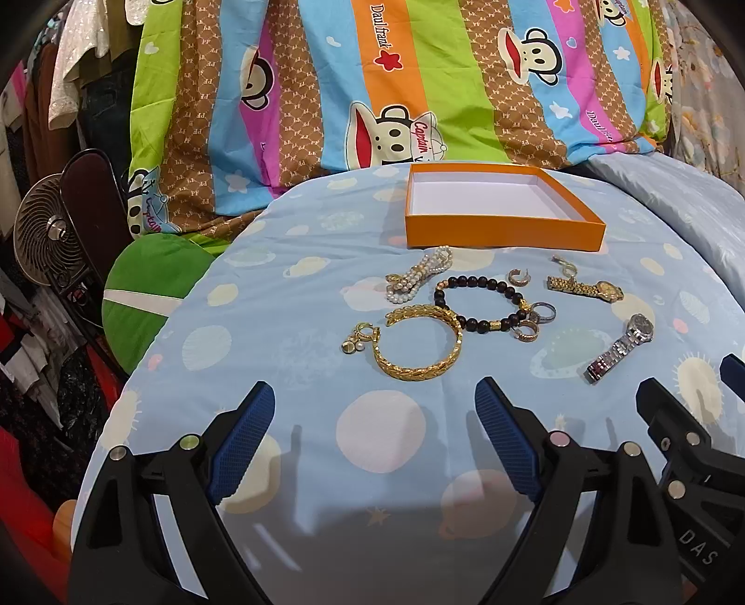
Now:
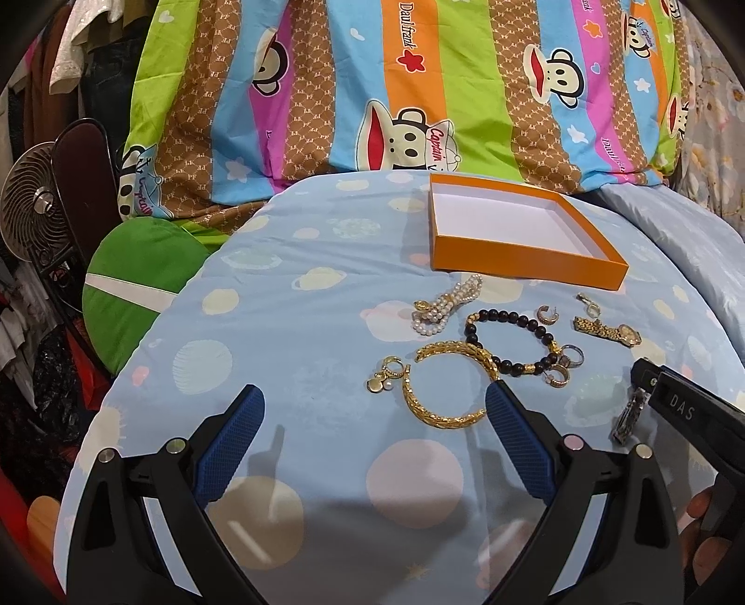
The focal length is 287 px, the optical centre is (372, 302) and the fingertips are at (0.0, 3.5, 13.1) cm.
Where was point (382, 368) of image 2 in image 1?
[354, 332]
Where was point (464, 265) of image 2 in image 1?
[437, 241]
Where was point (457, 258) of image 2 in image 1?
[428, 235]
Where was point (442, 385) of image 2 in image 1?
[409, 344]
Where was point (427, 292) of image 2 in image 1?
[401, 267]
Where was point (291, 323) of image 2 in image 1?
[281, 304]
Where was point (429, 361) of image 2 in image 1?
[398, 325]
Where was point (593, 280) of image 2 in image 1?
[570, 242]
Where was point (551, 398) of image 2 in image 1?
[519, 352]
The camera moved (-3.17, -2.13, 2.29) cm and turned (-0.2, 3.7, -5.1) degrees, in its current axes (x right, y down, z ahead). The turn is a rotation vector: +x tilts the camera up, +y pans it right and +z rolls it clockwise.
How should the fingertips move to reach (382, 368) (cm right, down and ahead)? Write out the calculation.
Same point in image 1: (354, 332)
Lens distortion: small
Without the rotation = (354, 332) rotated by (0.2, -3.7, 5.1) degrees = (333, 329)
Disparity in x = 333 − 382 = -49 px
Pixels from centre = 333 − 372 = -39 px
Depth = (focal length × move right − pixels from centre × move ahead) ÷ disparity = (287 × (-3.17) − (-39) × 2.29) ÷ (-49) = (-909.79 − (-89.31)) ÷ (-49) = -820.48 ÷ (-49) = 16.7 cm
Right of the camera = (x − centre x) × depth ÷ focal length = (382 − 372) × 16.7 ÷ 287 = 0.6 cm
Down from the camera = (y − centre y) × depth ÷ focal length = (368 − 302) × 16.7 ÷ 287 = 3.8 cm
Offset = (right, down, depth) − fingertips = (0.6, 3.8, 16.7) − (0.0, 3.5, 13.1) = (0.6, 0.3, 3.6) cm
Between the fingers? no
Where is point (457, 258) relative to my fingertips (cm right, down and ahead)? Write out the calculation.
Same point in image 1: (428, 235)
Lens distortion: small
Without the rotation = (428, 235) rotated by (0.2, -3.7, 5.1) degrees = (415, 239)
Disparity in x = 415 − 457 = -42 px
Pixels from centre = 415 − 372 = 43 px
Depth = (focal length × move right − pixels from centre × move ahead) ÷ disparity = (287 × (-3.17) − 43 × 2.29) ÷ (-42) = (-909.79 − 98.47) ÷ (-42) = -1008.26 ÷ (-42) = 24.0 cm
Right of the camera ≈ 7.4 cm
Down from the camera ≈ -3.8 cm
Offset = (right, down, depth) − fingertips = (7.4, -3.8, 24.0) − (0.0, 3.5, 13.1) = (7.4, -7.3, 10.9) cm
Between the fingers? no
